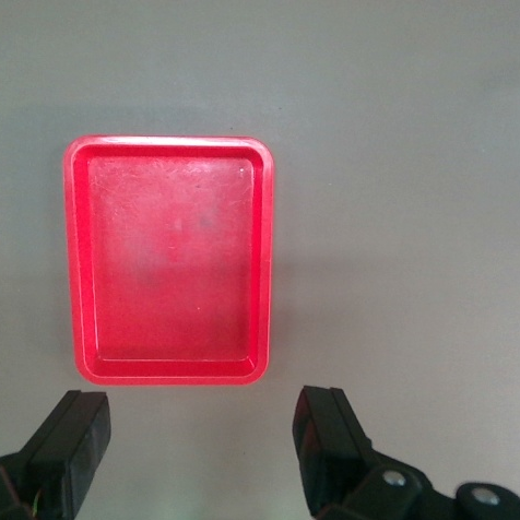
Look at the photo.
width of the red tray, in inches? Just the number.
10.4
Camera distance of the red tray, in inches? Just the number.
22.9
